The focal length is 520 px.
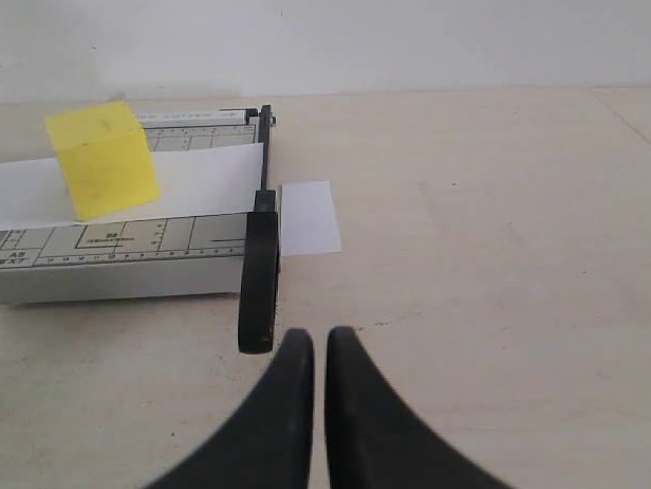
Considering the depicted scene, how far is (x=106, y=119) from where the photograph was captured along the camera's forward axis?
38.1 centimetres

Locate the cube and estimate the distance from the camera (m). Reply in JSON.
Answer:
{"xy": [100, 159], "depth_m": 0.363}

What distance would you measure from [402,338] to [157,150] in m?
0.278

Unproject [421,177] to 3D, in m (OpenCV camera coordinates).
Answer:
(0.091, -0.064, 0.495)

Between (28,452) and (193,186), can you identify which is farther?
(193,186)

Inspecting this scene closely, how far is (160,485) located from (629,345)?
0.347 m

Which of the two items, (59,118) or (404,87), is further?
(404,87)

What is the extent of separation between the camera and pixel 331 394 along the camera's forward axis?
104mm

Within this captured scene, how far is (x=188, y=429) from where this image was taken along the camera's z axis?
0.965 ft

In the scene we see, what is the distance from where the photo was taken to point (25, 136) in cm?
57.4

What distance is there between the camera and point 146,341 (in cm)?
34.3

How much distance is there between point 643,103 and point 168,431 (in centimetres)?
62.5

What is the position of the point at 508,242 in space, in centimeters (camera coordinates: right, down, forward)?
(14.5, -0.1, 41.6)

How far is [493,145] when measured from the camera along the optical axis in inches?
21.30

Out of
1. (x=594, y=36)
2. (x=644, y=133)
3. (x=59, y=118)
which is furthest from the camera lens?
(x=594, y=36)

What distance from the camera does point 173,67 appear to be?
627 mm

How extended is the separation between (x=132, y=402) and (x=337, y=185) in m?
0.261

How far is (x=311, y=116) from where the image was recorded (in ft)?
1.979
